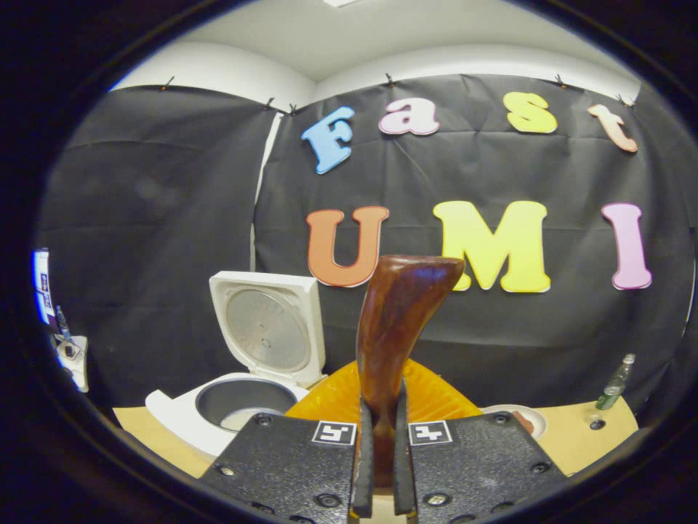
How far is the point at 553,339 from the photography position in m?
0.435

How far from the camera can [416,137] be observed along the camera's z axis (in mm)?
727

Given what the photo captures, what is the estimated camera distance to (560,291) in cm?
44.9

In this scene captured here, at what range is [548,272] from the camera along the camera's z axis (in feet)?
1.567

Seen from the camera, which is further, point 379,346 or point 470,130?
point 470,130

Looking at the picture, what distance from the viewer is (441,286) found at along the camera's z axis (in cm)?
7.3

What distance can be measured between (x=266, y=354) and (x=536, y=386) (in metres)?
0.755

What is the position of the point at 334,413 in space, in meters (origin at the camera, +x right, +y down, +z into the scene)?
(-0.009, 0.073, 0.082)

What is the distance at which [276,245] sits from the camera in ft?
3.199

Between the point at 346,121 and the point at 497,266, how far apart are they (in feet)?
3.010

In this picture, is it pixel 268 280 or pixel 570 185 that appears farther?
pixel 570 185

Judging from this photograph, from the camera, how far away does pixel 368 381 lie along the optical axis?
0.087 m

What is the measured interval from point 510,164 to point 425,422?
80.6 centimetres

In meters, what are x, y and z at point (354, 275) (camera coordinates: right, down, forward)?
(0.018, 0.051, 0.779)

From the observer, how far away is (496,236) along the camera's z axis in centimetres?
57.6

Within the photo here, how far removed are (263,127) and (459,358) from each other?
1.504 metres

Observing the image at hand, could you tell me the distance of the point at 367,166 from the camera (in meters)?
0.808

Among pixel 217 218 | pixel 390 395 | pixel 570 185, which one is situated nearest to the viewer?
pixel 390 395

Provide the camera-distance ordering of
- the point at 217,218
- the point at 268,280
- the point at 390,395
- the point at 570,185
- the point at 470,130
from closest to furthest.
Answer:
the point at 390,395 → the point at 268,280 → the point at 570,185 → the point at 470,130 → the point at 217,218

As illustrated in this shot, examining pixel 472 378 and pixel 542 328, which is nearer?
pixel 542 328

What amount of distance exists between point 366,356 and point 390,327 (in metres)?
0.020

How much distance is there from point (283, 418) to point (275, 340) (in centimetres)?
36.8

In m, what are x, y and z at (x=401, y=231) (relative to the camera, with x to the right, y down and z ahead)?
(0.167, -0.113, 0.731)
